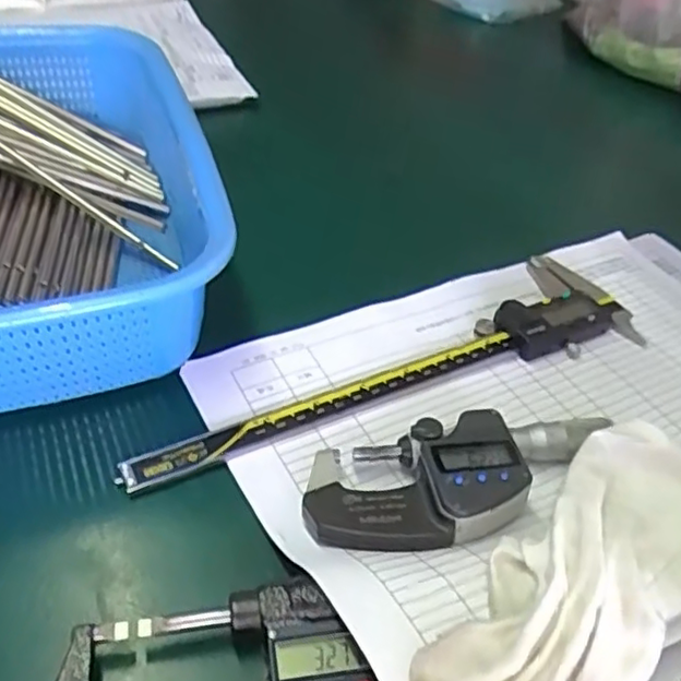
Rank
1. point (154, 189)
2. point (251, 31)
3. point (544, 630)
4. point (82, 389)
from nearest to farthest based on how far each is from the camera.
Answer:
point (544, 630) → point (82, 389) → point (154, 189) → point (251, 31)

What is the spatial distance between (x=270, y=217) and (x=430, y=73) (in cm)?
42.9

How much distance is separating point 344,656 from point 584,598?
0.08 m

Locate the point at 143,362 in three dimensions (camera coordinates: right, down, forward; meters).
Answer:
(-0.091, 0.010, 0.326)

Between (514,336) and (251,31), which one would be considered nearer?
(514,336)

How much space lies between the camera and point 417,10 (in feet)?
2.48

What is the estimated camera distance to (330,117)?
99.8cm

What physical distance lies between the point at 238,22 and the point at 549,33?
1.654 ft

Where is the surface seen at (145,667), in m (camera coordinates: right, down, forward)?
(-0.070, 0.118, 0.256)

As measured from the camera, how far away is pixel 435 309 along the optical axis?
15.91 inches

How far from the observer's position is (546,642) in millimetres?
225

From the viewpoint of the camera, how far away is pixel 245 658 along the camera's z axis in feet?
0.83

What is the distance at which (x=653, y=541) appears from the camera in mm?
272

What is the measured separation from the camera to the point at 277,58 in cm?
100.2

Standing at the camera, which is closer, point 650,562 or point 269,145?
point 650,562

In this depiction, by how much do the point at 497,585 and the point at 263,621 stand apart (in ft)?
0.27

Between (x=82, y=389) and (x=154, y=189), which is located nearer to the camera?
(x=82, y=389)

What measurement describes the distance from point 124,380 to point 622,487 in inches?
8.88

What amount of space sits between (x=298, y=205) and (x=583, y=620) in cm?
96.7

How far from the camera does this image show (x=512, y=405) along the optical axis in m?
0.35

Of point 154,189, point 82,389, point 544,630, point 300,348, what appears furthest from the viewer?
point 154,189

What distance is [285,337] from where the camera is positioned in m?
0.37

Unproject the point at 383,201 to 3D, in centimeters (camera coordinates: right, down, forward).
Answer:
(6.3, -20.2, 102.9)
